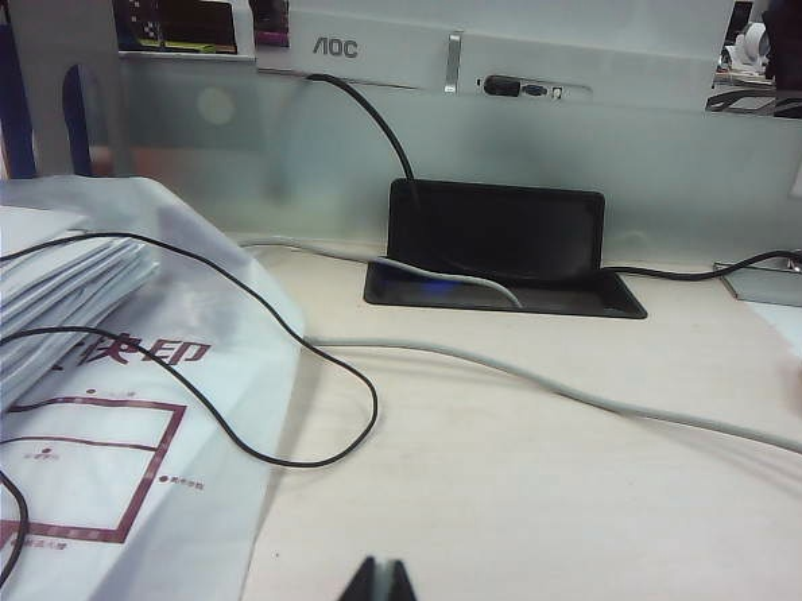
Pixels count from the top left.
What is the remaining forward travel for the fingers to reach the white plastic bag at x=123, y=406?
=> 21.1 cm.
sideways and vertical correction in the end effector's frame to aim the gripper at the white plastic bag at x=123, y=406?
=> Left by 17.1 cm, then down by 12.6 cm.
